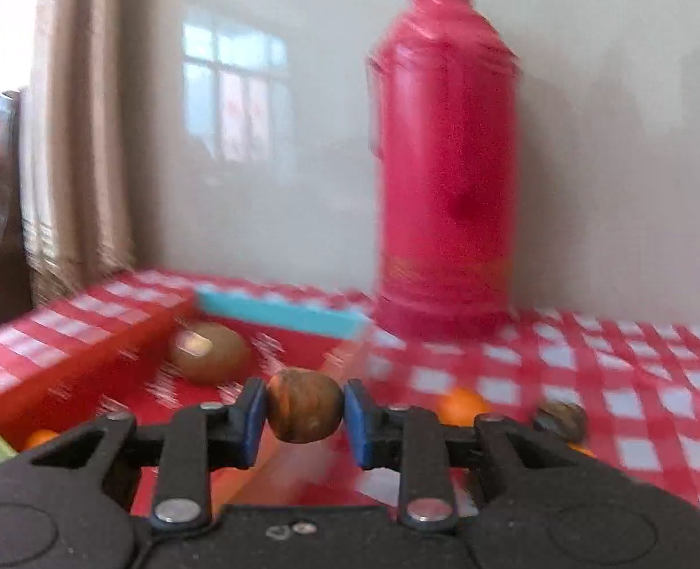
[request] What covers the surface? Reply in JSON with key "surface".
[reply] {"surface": "red and white checked cloth"}
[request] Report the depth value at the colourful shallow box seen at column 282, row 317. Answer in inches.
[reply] about 14.0 in
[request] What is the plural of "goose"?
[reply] Geese
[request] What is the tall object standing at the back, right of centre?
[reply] It is a reddish-pink thermos flask.
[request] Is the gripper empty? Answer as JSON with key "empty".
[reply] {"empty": "no"}
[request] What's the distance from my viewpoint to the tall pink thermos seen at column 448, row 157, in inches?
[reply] about 14.1 in
